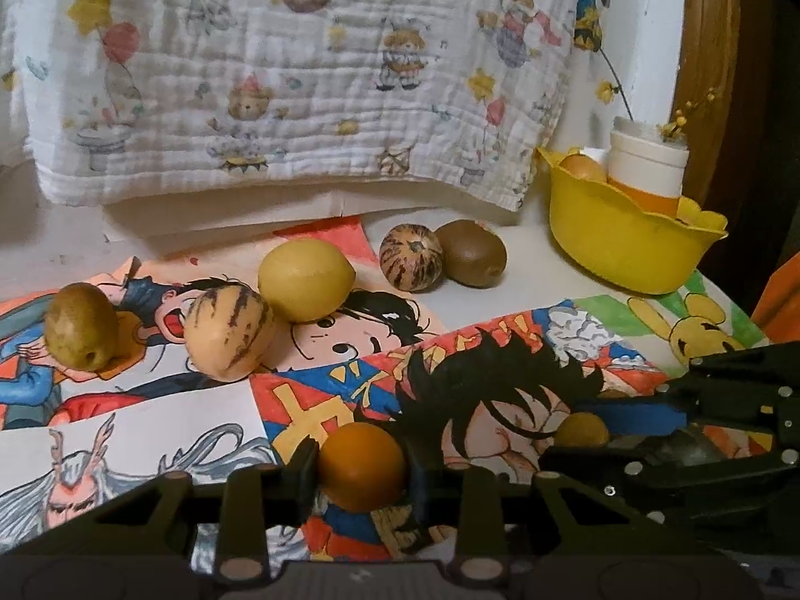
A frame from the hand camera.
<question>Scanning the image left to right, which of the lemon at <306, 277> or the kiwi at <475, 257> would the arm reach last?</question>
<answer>The kiwi.</answer>
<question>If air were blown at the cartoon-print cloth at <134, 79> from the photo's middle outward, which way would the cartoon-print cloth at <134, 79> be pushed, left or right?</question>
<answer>Left.</answer>
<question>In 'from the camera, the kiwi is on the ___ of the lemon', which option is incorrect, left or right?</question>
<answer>Left.</answer>
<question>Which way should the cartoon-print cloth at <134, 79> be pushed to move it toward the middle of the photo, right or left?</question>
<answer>Right.</answer>
